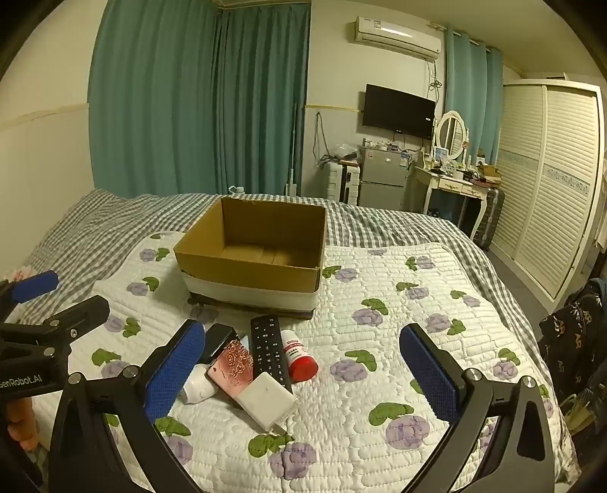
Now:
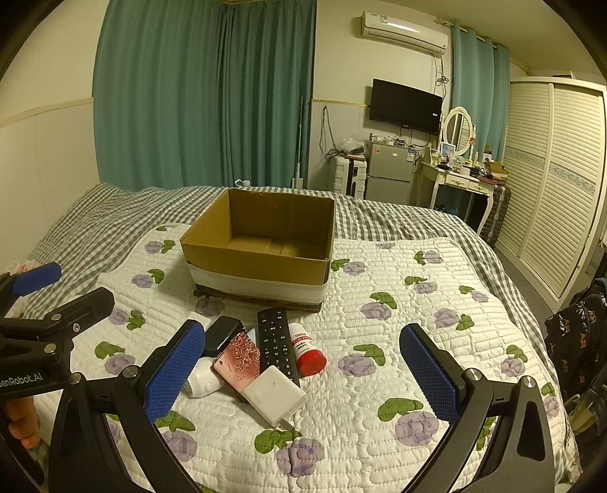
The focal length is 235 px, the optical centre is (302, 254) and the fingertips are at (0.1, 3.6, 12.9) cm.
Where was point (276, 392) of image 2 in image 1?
[268, 398]
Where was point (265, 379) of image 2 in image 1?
[258, 385]
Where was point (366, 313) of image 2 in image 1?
[358, 320]
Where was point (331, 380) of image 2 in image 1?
[323, 386]
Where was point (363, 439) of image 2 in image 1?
[354, 443]
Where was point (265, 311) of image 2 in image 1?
[258, 318]
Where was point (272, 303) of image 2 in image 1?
[265, 310]
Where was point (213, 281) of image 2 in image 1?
[206, 290]
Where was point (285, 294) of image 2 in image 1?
[277, 302]
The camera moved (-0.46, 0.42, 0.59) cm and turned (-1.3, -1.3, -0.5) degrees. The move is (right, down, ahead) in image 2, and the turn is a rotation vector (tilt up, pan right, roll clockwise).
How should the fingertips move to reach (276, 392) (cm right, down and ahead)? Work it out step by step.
In image 1: (268, 398)
Lens distortion: too large to triangulate
Estimated depth ≈ 20.8 cm
Right of the camera ≈ -2.7 cm
Down from the camera ≈ 14.0 cm
From the fingertips = (right, down, depth) − fingertips = (-2.7, 14.0, 20.8) − (0.1, 3.6, 12.9) = (-2.8, 10.4, 7.9) cm
Is that point where the fingertips would close? no
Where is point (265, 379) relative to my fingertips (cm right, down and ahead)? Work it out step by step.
In image 1: (258, 385)
Lens distortion: too large to triangulate
Estimated depth ≈ 22.0 cm
Right of the camera ≈ -3.9 cm
Down from the camera ≈ 13.2 cm
From the fingertips = (right, down, depth) − fingertips = (-3.9, 13.2, 22.0) − (0.1, 3.6, 12.9) = (-4.0, 9.6, 9.1) cm
Is that point where the fingertips would close? no
